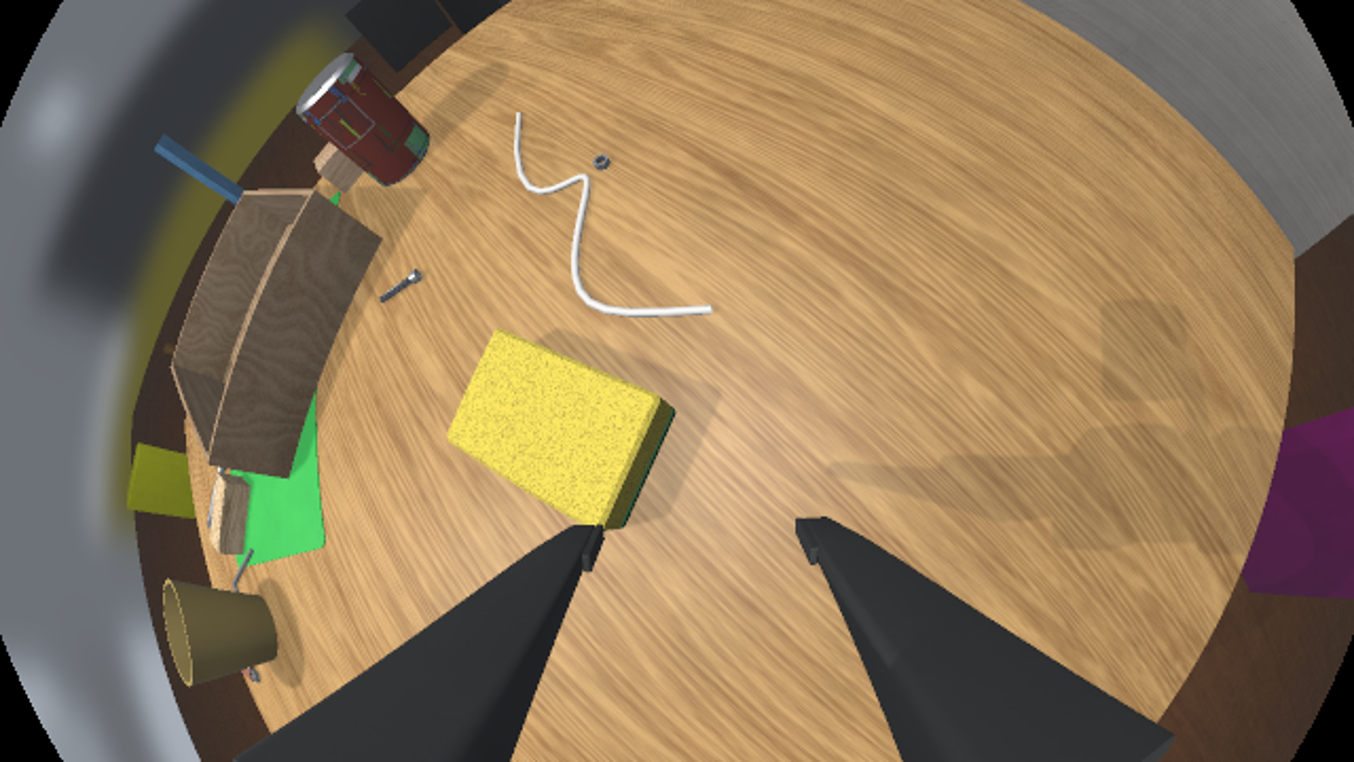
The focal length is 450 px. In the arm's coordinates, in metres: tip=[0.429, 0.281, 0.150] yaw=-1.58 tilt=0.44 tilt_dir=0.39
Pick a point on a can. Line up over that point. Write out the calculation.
Can: pixel (364, 121)
Going straight down, the gripper lands at: (733, 517)
Offset right in the picture ≈ -0.254 m
Offset up in the picture ≈ 0.280 m
Picture right, in the arm's axes = (cos(yaw), sin(yaw)) = (cos(-1.58), sin(-1.58)) = (-0.009, -1.000)
Picture up, in the arm's axes = (-sin(yaw), cos(yaw)) = (1.000, -0.009)
Move = offset right × picture right + offset up × picture up = -0.254 × (-0.009, -1.000) + 0.280 × (1.000, -0.009) = (0.282, 0.251) m
New position = tip + move = (0.429, 0.281) + (0.282, 0.251) = (0.711, 0.532) m
Length of the move = √(0.282² + 0.251²) = 0.378 m
Lined up before the move (within 0.02 m)? 0.378 ≥ 0.02, so no
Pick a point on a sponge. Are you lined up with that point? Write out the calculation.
Sponge: pixel (561, 430)
Going straight down, the gripper lands at: (733, 517)
Offset right in the picture ≈ -0.068 m
Offset up in the picture ≈ 0.039 m
Picture right, in the arm's axes = (cos(yaw), sin(yaw)) = (cos(-1.58), sin(-1.58)) = (-0.009, -1.000)
Picture up, in the arm's axes = (-sin(yaw), cos(yaw)) = (1.000, -0.009)
Move = offset right × picture right + offset up × picture up = -0.068 × (-0.009, -1.000) + 0.039 × (1.000, -0.009) = (0.040, 0.068) m
New position = tip + move = (0.429, 0.281) + (0.040, 0.068) = (0.469, 0.349) m
Length of the move = √(0.040² + 0.068²) = 0.079 m
Lined up (within 0.02 m)? 0.079 ≥ 0.02, so no
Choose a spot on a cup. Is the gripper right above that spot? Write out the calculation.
Cup: pixel (240, 619)
Going straight down, the gripper lands at: (733, 517)
Offset right in the picture ≈ -0.394 m
Offset up in the picture ≈ -0.117 m
Picture right, in the arm's axes = (cos(yaw), sin(yaw)) = (cos(-1.58), sin(-1.58)) = (-0.009, -1.000)
Picture up, in the arm's axes = (-sin(yaw), cos(yaw)) = (1.000, -0.009)
Move = offset right × picture right + offset up × picture up = -0.394 × (-0.009, -1.000) + (-0.117) × (1.000, -0.009) = (-0.113, 0.395) m
New position = tip + move = (0.429, 0.281) + (-0.113, 0.395) = (0.316, 0.676) m
Length of the move = √((-0.113)² + 0.395²) = 0.411 m
Lined up (within 0.02 m)? 0.411 ≥ 0.02, so no
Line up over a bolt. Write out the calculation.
Bolt: pixel (413, 280)
Going straight down, the gripper lands at: (733, 517)
Offset right in the picture ≈ -0.208 m
Offset up in the picture ≈ 0.154 m
Picture right, in the arm's axes = (cos(yaw), sin(yaw)) = (cos(-1.58), sin(-1.58)) = (-0.009, -1.000)
Picture up, in the arm's axes = (-sin(yaw), cos(yaw)) = (1.000, -0.009)
Move = offset right × picture right + offset up × picture up = -0.208 × (-0.009, -1.000) + 0.154 × (1.000, -0.009) = (0.156, 0.207) m
New position = tip + move = (0.429, 0.281) + (0.156, 0.207) = (0.585, 0.488) m
Length of the move = √(0.156² + 0.207²) = 0.259 m
Lined up before the move (within 0.02 m)? 0.259 ≥ 0.02, so no
